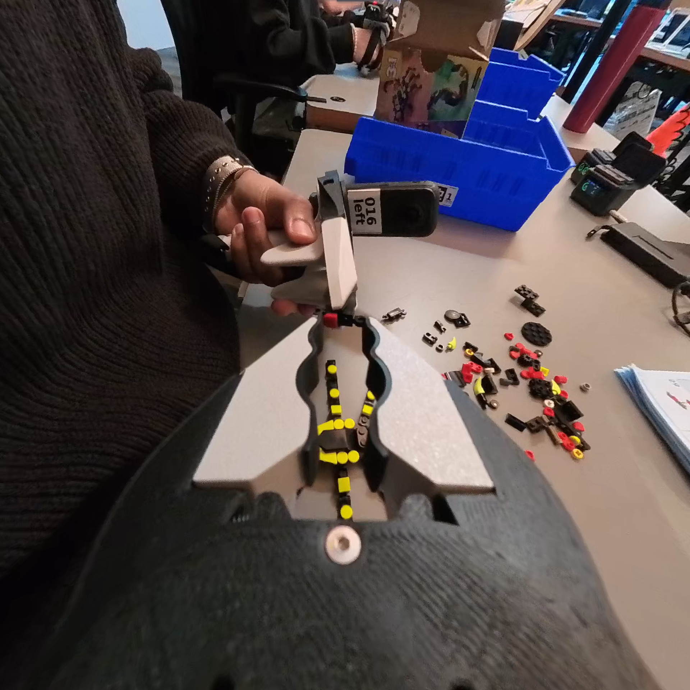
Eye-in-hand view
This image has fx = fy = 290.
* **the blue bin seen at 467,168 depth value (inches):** 15.5
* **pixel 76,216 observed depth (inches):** 6.1
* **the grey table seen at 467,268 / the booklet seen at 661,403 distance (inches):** 9.3
